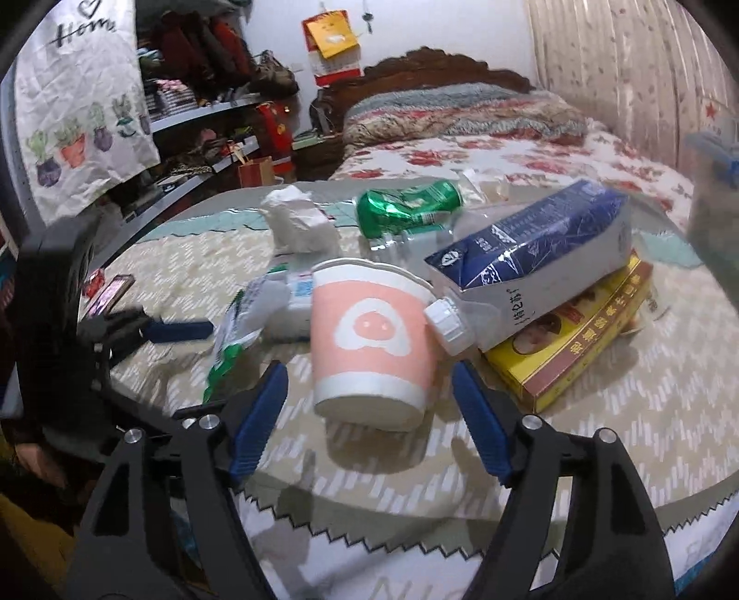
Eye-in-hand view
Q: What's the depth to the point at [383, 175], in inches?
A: 30.9 inches.
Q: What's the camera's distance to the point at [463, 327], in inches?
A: 5.0 inches.
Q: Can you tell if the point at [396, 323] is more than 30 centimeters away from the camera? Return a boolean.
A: False
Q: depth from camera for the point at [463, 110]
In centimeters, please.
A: 139.2 centimeters.
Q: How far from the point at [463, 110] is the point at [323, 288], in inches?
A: 69.9 inches.
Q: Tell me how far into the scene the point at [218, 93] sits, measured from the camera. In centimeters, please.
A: 129.3 centimeters.
